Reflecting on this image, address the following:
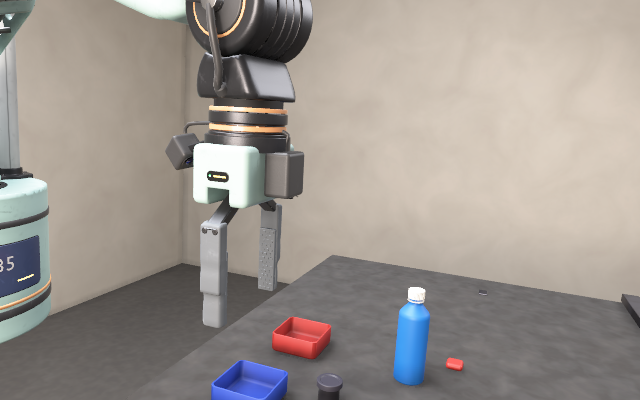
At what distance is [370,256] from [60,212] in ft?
6.533

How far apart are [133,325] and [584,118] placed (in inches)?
113.55

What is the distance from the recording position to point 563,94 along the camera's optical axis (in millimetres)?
2821

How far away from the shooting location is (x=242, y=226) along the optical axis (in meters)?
3.730

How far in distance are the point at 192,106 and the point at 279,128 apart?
3578 millimetres

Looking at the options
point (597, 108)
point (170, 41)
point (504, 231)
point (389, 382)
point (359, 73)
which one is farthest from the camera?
point (170, 41)

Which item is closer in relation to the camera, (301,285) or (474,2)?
(301,285)

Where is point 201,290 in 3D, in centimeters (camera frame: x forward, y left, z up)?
(36.6, 9.0, -6.9)

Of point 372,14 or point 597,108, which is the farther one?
point 372,14

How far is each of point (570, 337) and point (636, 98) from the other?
2235 mm

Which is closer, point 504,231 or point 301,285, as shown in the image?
point 301,285

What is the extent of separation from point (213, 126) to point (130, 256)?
3322mm

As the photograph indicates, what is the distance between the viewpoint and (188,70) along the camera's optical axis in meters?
3.725

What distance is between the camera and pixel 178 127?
374.0 centimetres

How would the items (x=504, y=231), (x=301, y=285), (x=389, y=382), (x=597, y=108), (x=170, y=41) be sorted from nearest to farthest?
(x=389, y=382) < (x=301, y=285) < (x=597, y=108) < (x=504, y=231) < (x=170, y=41)

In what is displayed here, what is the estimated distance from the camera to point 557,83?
2.825 m

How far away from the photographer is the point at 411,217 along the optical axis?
127.61 inches

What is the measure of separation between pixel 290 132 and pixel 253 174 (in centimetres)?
316.3

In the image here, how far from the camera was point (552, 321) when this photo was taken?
44.42 inches

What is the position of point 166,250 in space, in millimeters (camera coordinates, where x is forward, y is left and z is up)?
(3778, 1209, -398)

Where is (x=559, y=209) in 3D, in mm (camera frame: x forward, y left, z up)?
(2908, -1452, -58)

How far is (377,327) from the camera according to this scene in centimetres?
103.3

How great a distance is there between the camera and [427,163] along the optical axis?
3157 mm
